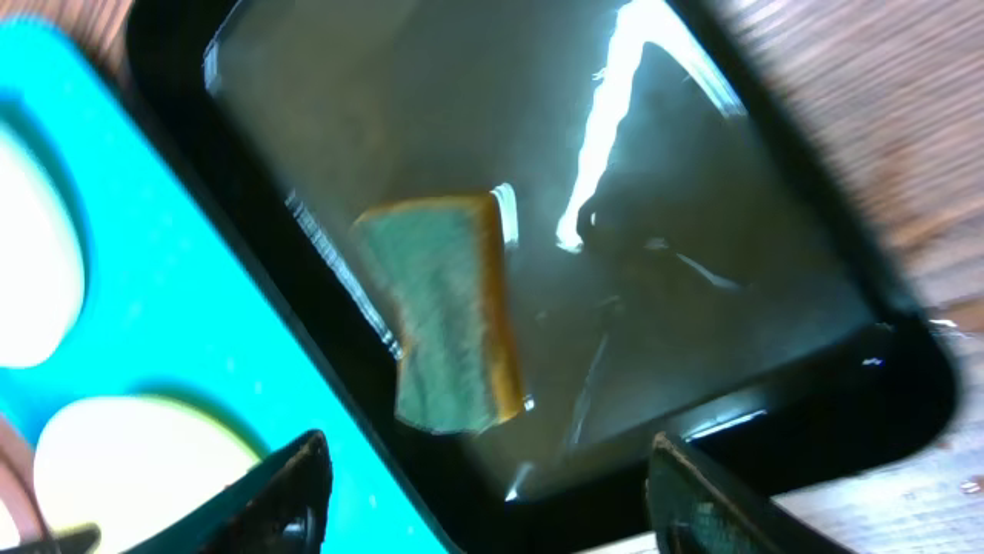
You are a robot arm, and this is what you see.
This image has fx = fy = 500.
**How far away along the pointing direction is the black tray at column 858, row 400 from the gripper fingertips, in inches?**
About 2.4 inches.

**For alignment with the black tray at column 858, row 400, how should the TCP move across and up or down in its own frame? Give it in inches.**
4.8 inches to the right, then 1.4 inches down.

